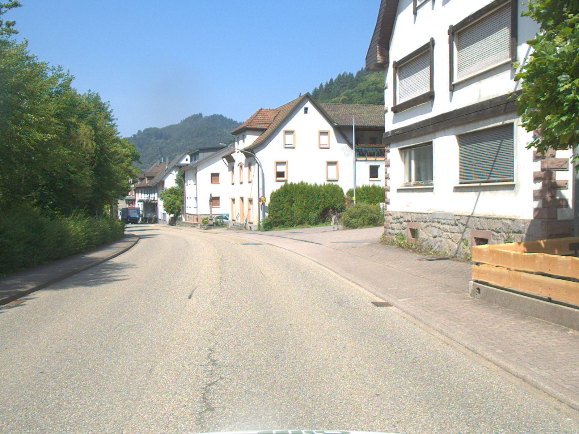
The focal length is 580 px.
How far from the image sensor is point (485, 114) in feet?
48.5

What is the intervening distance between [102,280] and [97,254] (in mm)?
8997

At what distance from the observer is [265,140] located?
52.8 metres

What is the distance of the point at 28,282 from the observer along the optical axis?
13.3 metres

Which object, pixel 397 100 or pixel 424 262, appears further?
pixel 397 100

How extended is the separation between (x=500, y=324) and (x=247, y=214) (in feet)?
159

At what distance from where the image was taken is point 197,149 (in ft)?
254

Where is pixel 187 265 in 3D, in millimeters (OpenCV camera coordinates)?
(-3045, 1383, 17315)

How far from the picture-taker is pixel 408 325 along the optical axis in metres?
8.36

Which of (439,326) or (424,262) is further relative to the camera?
(424,262)

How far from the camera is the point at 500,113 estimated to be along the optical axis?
46.7ft

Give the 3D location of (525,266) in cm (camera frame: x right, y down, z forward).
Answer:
(341, 68, 853)

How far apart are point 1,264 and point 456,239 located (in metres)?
12.2

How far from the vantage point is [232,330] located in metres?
7.76

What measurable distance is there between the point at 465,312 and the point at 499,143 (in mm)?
7116

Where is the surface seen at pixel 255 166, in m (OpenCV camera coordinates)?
(-3.11, -4.35, 52.83)

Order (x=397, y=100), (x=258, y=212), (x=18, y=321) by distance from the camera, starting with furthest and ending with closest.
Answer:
1. (x=258, y=212)
2. (x=397, y=100)
3. (x=18, y=321)

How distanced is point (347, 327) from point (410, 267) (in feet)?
24.1

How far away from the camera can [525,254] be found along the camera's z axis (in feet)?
27.9

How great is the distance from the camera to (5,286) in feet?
41.9

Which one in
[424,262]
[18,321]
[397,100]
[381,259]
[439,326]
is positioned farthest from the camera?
[397,100]

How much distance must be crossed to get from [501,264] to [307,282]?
200 inches
